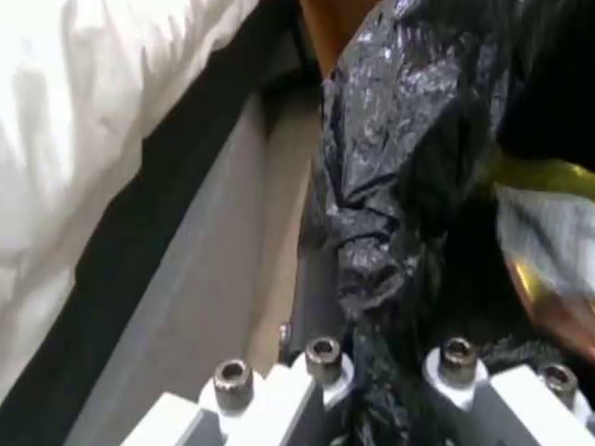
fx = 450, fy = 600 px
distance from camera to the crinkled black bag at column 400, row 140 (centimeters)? 11.0
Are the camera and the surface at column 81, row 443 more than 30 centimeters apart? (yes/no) Yes.
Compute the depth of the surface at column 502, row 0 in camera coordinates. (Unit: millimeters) 113
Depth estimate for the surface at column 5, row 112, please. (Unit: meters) 0.374
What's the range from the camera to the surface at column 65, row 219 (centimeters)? 42.1
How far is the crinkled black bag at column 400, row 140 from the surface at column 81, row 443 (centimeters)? 42.5
